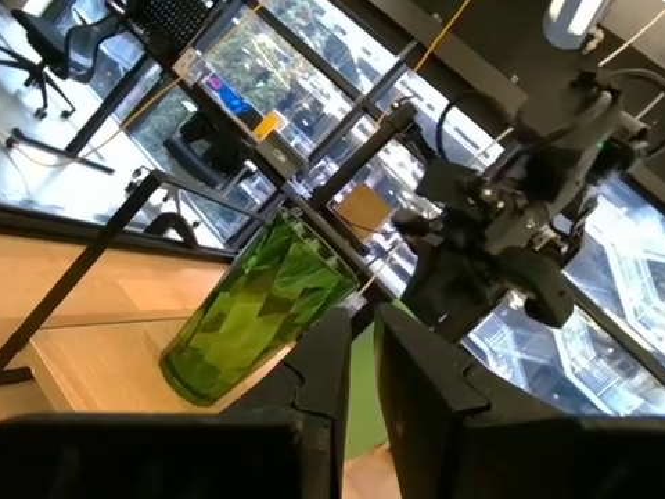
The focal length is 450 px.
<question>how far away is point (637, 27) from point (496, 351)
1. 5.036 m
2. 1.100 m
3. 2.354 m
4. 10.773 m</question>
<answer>3. 2.354 m</answer>
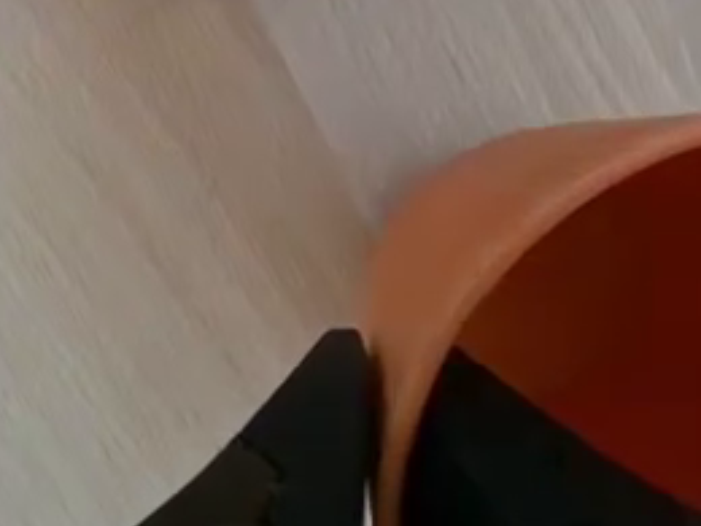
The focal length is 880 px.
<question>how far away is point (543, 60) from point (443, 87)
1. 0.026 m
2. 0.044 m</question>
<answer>1. 0.026 m</answer>
